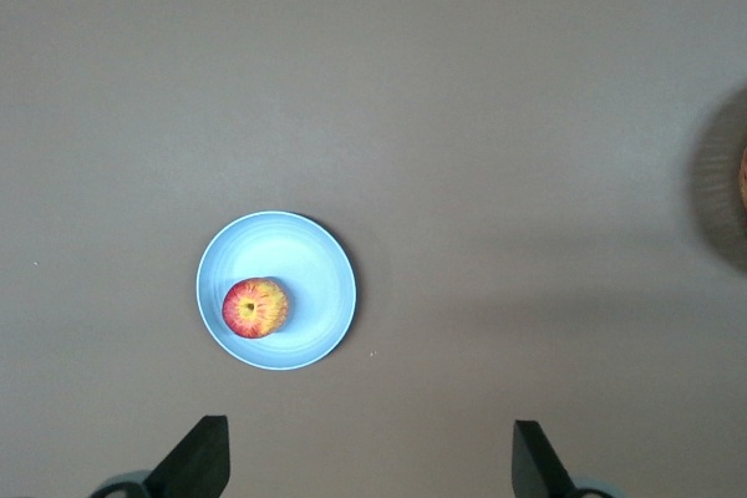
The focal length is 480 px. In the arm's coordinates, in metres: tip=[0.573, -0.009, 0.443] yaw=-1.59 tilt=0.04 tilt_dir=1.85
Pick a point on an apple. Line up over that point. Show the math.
Apple: pixel (255, 303)
Where the gripper would land: (407, 279)
Offset right in the image ≈ -0.173 m
Offset up in the image ≈ -0.016 m
Image right, in the arm's axes = (cos(yaw), sin(yaw)) = (cos(-1.59), sin(-1.59)) = (-0.019, -1.000)
Image up, in the arm's axes = (-sin(yaw), cos(yaw)) = (1.000, -0.019)
Move = offset right × image right + offset up × image up = -0.173 × (-0.019, -1.000) + (-0.016) × (1.000, -0.019) = (-0.013, 0.173) m
Target = tip + move = (0.573, -0.009) + (-0.013, 0.173) = (0.560, 0.164) m
Length of the move = √((-0.013)² + 0.173²) = 0.173 m
Lined up before moving (within 0.02 m)? 0.173 ≥ 0.02, so no
